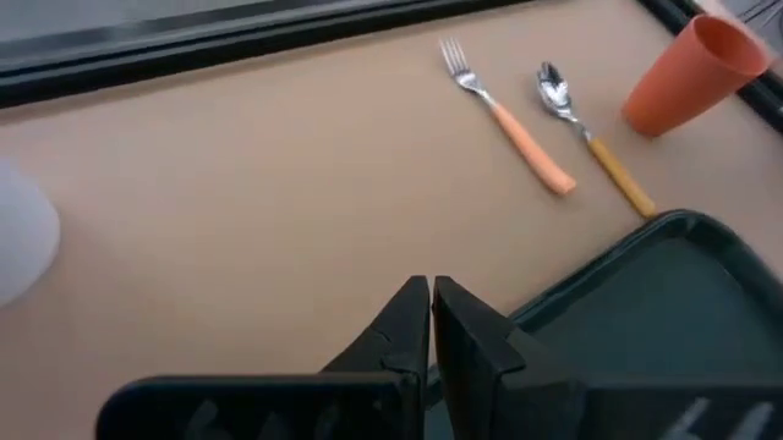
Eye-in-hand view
Does hugging the right side of the frame give more or less clearance from the cup than hugging the left side? Answer in JSON. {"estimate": "less"}
Is a right pan the correct fix for the cup being off-centre? Answer in JSON. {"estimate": "yes"}
